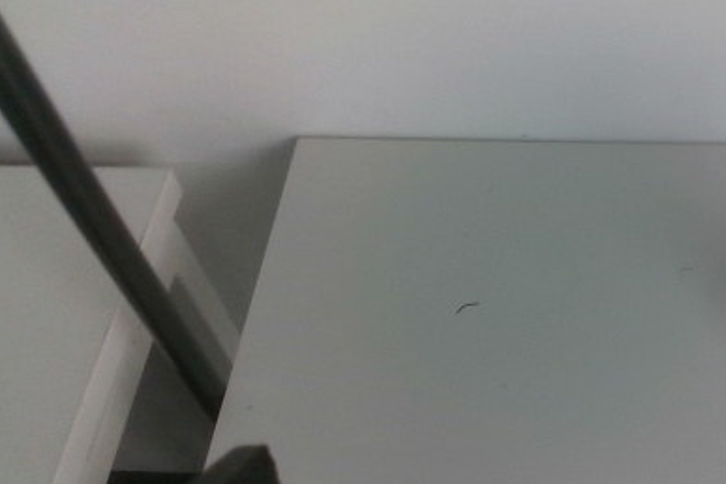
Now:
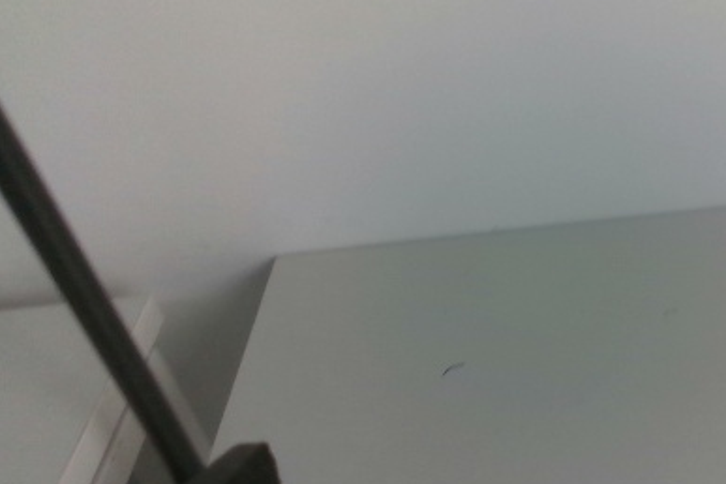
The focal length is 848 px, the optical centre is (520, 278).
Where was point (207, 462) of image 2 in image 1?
[231, 368]
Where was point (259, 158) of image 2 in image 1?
[288, 43]
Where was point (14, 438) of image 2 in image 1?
[43, 320]
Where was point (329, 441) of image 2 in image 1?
[349, 368]
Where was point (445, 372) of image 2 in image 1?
[465, 305]
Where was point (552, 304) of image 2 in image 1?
[576, 240]
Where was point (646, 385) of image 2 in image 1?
[658, 349]
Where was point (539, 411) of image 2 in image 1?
[553, 363]
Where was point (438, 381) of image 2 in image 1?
[457, 314]
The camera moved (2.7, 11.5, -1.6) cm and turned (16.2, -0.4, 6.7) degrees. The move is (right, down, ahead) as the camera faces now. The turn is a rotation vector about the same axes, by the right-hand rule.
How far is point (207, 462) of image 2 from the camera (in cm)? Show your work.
Same point in image 1: (231, 368)
Lens distortion: small
Without the rotation = (231, 368) rotated by (-16.2, 0.4, -6.7) degrees = (243, 661)
Disparity in y = 661 - 462 = 199 px
Pixels from centre = 661 - 278 = 383 px
Depth = (focal length × move down - pixels from centre × move ahead) / disparity = (848 × 11.5 - 383 × (-1.6)) / 199 = (9752 - (-612.8)) / 199 = 10364.8 / 199 = 52.1 cm
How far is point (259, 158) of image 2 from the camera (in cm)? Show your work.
Same point in image 1: (288, 43)
Lens distortion: small
Without the rotation = (288, 43) rotated by (-16.2, 0.4, -6.7) degrees = (291, 315)
Disparity in y = 315 - 158 = 157 px
Pixels from centre = 315 - 278 = 37 px
Depth = (focal length × move down - pixels from centre × move ahead) / disparity = (848 × 11.5 - 37 × (-1.6)) / 157 = (9752 - (-59.2)) / 157 = 9811.2 / 157 = 62.5 cm
